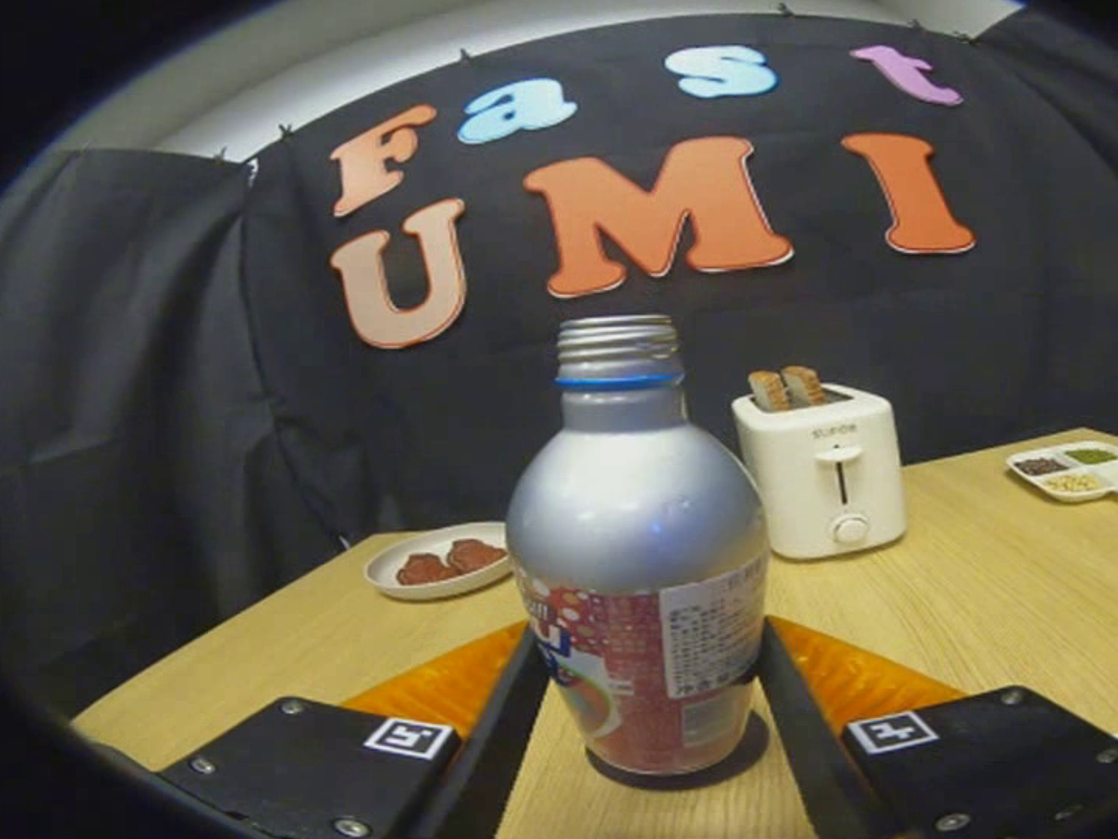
pixel of the white toaster - <825, 473>
pixel of the silver bottle - <638, 554>
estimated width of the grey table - not in frame
